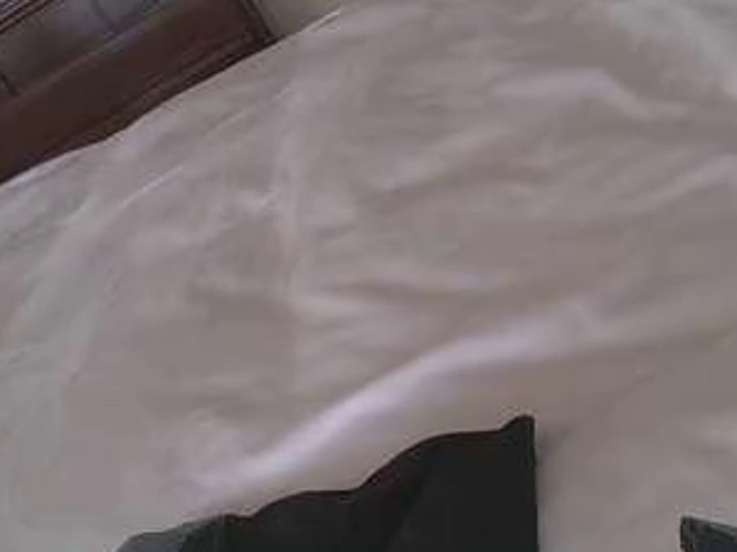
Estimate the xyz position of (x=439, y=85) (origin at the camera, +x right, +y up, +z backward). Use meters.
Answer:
(0.059, 0.155, -0.792)

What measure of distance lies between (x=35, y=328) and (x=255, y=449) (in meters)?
0.42

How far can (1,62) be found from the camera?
9.587 feet

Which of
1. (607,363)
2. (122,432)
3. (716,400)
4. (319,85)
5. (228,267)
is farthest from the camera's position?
(319,85)

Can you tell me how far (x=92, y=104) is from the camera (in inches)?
117.90

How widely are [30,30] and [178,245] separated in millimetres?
2338

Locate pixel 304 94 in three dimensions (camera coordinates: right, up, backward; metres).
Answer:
(-0.067, 0.190, -1.032)

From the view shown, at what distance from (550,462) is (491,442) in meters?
0.03

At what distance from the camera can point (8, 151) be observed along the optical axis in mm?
3021

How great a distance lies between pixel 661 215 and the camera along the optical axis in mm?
471

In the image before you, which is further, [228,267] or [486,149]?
[228,267]

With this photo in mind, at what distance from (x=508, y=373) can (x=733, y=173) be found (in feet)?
0.51

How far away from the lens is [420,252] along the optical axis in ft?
1.87

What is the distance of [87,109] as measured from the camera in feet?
9.84

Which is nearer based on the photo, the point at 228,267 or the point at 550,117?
the point at 550,117

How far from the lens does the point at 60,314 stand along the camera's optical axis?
84.1 centimetres

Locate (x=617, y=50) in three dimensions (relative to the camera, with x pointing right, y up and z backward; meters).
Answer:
(0.177, 0.160, -0.685)

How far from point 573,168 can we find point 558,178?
1.0 cm

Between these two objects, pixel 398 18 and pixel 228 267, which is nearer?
pixel 228 267

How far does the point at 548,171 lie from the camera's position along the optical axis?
0.58 meters

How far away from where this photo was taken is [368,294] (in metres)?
0.56

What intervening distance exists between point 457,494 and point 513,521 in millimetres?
40

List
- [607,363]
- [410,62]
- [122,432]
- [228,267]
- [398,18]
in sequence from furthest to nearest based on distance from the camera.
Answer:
[398,18], [410,62], [228,267], [122,432], [607,363]
